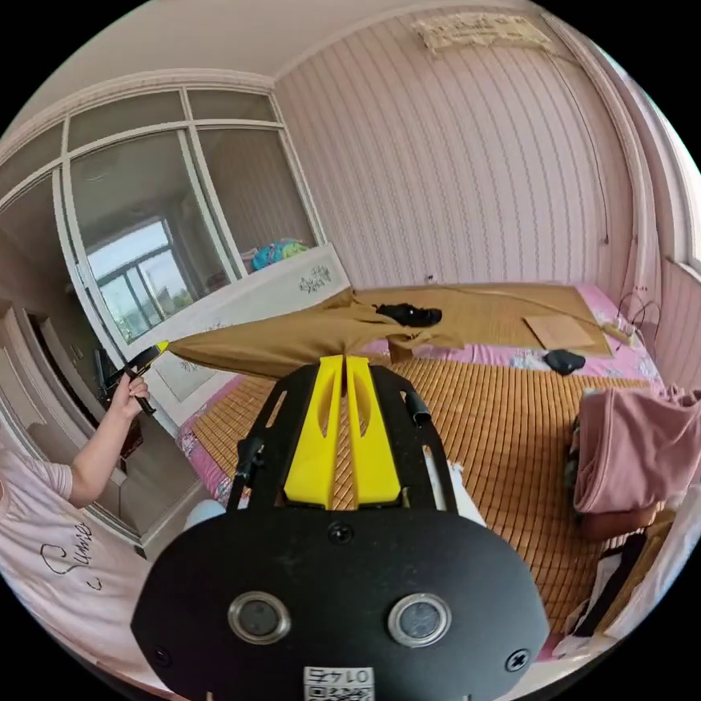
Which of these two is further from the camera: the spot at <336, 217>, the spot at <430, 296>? the spot at <336, 217>
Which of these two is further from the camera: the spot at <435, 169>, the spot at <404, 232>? the spot at <404, 232>
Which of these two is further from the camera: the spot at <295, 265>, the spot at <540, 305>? the spot at <295, 265>
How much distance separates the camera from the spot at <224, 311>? roughly 1.29 metres
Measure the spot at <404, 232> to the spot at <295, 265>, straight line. roughly 0.94 metres
